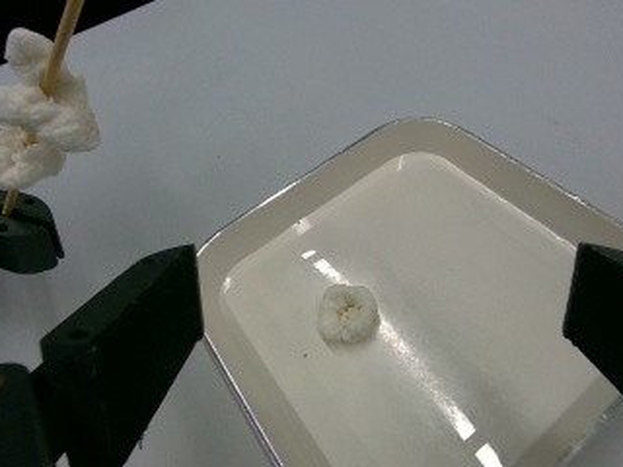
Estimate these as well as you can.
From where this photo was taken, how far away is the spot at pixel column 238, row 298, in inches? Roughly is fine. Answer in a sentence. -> From where the picture was taken, the spot at pixel column 238, row 298 is about 8 inches away.
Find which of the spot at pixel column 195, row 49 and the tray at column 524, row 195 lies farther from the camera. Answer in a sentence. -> Comparing the tray at column 524, row 195 and the spot at pixel column 195, row 49, the more distant object is the spot at pixel column 195, row 49.
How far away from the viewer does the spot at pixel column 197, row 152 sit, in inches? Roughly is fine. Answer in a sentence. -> In this image, the depth of the spot at pixel column 197, row 152 is roughly 10 inches.
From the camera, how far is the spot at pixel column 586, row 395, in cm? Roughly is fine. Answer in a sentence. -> The distance from the camera to the spot at pixel column 586, row 395 is 13 centimeters.
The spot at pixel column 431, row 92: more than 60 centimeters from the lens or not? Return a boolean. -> false
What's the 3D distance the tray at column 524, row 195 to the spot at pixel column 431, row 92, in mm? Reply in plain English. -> Straight-line distance, the tray at column 524, row 195 to the spot at pixel column 431, row 92: 103 millimeters.
